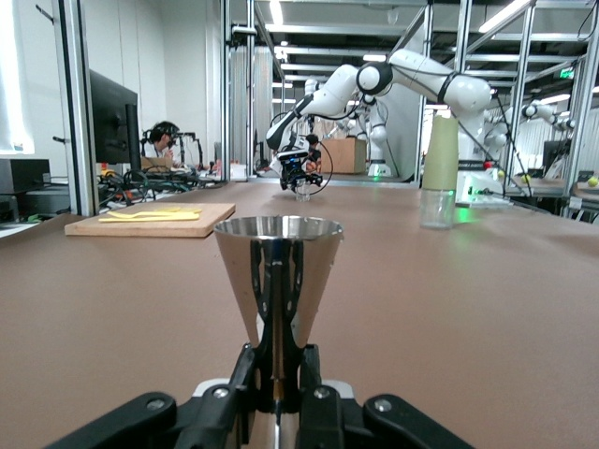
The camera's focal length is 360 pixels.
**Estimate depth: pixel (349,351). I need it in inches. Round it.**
approximately 11 in

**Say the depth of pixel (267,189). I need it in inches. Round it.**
approximately 64 in

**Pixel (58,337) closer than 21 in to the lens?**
yes

